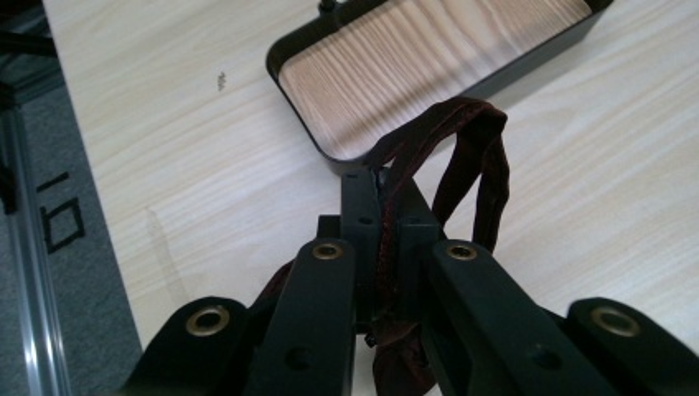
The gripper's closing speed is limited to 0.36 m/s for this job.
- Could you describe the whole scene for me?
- A black gripper is pinching a looped strip of dark, velvety fabric over a light wood-grain tabletop. A black-edged tray with a wood-patterned base sits at the top of the view. Off the table's left edge, there is a grey floor with black markings and a shiny metal rail.
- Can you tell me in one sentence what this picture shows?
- A black robot gripper holds a dark reddish-brown fabric band above a pale wood-grain table, with a black-rimmed tray just beyond it.
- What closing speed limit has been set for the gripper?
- 0.36 m/s
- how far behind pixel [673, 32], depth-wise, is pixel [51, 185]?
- 79.2 centimeters.
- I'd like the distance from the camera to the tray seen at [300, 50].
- 24.2 centimeters.
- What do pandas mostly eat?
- Pandas mostly eat bamboo.
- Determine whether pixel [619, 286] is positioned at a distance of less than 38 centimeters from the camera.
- Yes.
